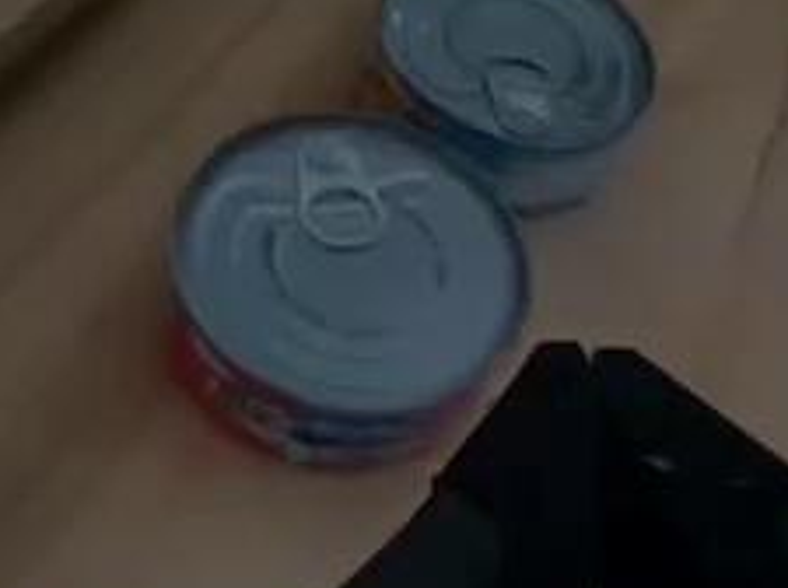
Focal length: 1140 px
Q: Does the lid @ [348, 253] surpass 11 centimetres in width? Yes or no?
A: No.
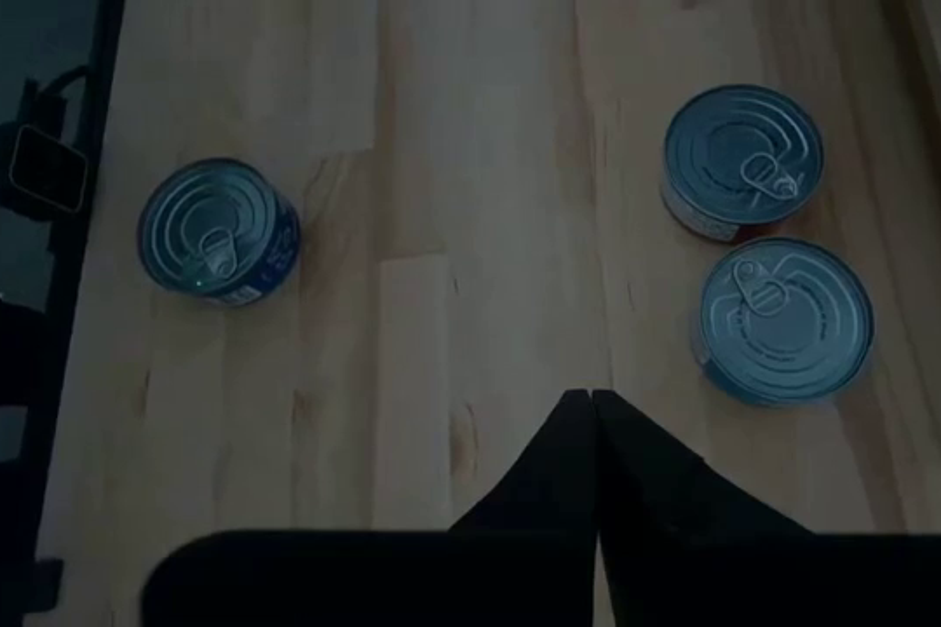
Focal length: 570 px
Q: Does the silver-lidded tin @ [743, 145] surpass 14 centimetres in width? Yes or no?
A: No.
